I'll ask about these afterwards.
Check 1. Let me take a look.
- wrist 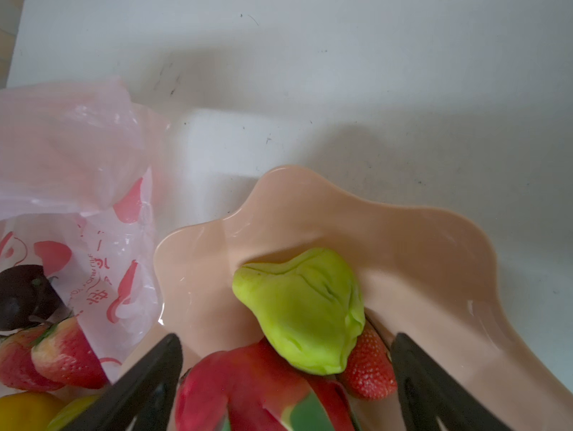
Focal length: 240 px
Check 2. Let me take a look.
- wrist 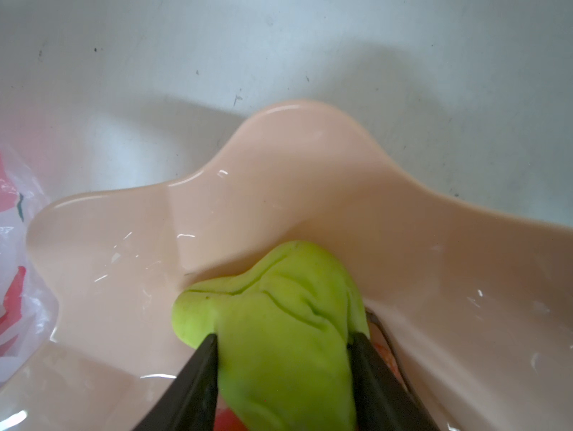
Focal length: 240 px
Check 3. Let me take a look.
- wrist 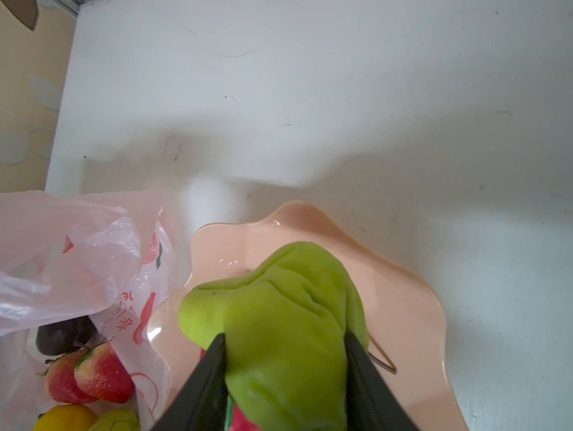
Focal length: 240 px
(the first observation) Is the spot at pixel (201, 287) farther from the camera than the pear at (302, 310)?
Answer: Yes.
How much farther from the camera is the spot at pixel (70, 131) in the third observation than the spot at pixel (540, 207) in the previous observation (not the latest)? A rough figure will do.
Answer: 31 centimeters.
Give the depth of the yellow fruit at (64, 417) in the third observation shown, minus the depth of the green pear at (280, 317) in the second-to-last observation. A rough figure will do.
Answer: 21 centimeters.
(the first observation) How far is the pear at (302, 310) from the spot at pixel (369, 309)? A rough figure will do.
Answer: 7 centimeters.
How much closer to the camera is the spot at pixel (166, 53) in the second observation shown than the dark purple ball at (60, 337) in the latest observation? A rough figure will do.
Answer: 17 centimeters.
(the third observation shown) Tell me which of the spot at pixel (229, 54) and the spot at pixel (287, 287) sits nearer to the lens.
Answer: The spot at pixel (287, 287).
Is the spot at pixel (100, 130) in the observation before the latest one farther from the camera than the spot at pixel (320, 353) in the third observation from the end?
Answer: Yes.
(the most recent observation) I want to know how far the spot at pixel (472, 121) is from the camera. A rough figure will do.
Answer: 20 centimeters.
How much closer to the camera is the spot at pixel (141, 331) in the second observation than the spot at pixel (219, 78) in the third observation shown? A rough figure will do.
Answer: 17 centimeters.
